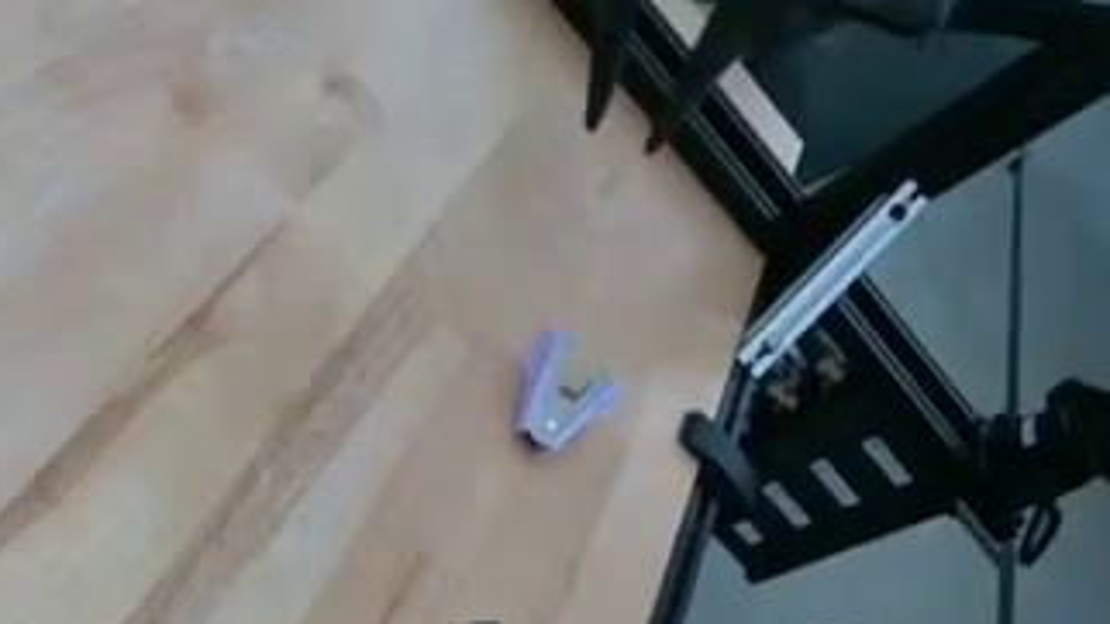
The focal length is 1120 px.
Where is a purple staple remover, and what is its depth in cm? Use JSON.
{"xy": [556, 408], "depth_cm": 50.8}
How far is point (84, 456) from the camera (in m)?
0.342
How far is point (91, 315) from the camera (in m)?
0.362
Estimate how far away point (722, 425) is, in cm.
61.4
